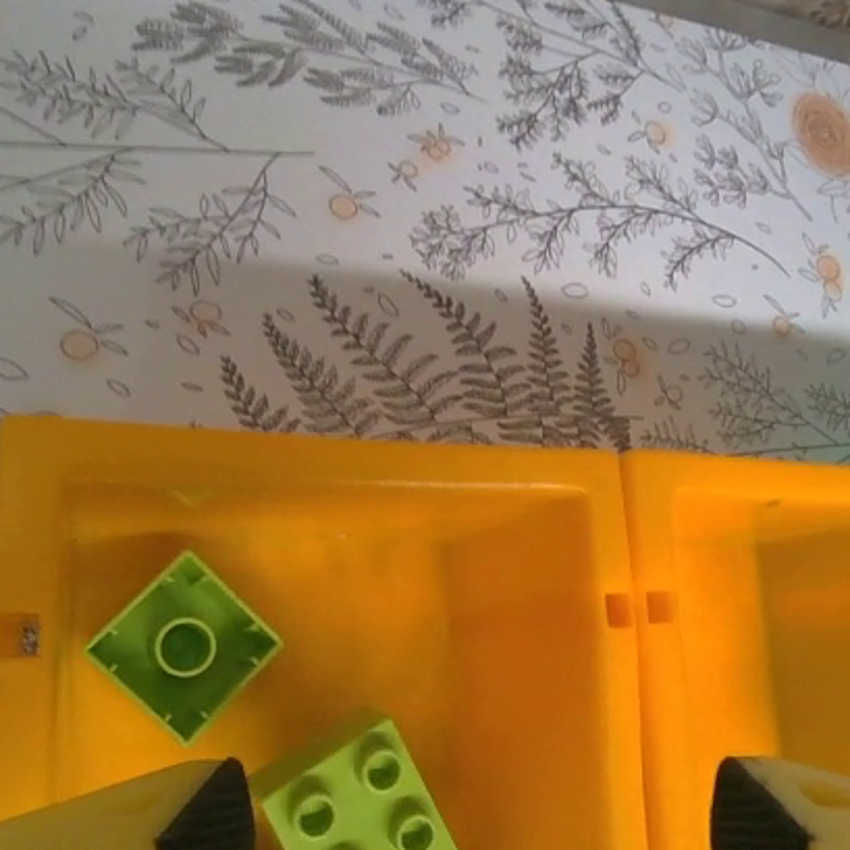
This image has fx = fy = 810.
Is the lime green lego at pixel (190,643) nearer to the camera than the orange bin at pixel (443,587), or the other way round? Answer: the lime green lego
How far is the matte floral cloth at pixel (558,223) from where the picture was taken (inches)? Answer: 11.1 in
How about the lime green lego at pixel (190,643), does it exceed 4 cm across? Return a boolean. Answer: false
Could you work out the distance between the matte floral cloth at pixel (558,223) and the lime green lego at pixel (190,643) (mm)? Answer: 188 mm
